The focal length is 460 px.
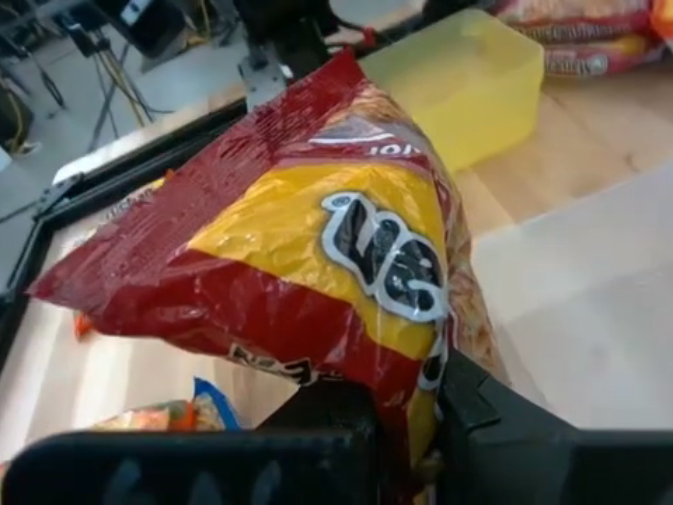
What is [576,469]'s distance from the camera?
0.035 meters

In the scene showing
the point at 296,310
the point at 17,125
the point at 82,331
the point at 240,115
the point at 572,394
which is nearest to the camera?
the point at 296,310

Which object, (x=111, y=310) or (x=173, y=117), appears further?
(x=173, y=117)

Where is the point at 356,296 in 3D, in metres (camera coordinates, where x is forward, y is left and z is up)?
(0.073, -0.003, -0.007)

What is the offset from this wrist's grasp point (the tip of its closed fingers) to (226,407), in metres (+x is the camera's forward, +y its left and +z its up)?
(0.155, 0.077, -0.070)

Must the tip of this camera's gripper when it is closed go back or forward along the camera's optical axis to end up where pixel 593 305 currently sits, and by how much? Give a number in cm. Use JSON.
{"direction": "forward", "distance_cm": 14.1}

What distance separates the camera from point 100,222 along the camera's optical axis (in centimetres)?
53.0

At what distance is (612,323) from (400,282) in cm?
21.5

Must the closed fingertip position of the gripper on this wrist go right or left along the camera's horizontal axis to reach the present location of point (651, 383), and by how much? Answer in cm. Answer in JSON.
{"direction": "right", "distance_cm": 14.0}

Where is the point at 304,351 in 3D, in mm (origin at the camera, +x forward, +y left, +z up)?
(73, 5, -16)

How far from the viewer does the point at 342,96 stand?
0.120m

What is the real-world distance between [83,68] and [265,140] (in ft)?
18.247

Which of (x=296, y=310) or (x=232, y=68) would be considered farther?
(x=232, y=68)

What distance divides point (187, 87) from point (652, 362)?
3433mm

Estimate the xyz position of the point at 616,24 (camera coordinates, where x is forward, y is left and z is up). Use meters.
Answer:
(0.346, -0.218, 0.177)

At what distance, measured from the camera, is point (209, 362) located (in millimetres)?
328

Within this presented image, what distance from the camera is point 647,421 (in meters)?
0.204

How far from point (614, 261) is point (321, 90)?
0.731ft

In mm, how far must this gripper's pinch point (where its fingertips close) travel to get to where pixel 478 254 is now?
212

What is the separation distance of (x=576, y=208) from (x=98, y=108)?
13.606 feet

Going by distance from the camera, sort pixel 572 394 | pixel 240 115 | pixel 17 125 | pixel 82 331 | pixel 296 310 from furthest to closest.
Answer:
pixel 17 125
pixel 240 115
pixel 82 331
pixel 572 394
pixel 296 310

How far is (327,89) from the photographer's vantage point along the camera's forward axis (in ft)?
0.406

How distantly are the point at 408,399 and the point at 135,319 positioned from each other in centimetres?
4.8

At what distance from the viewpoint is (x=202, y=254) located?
0.077 m

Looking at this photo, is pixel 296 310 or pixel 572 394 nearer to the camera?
pixel 296 310

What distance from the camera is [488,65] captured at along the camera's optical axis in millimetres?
390

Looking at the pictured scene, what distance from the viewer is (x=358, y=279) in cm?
7.4
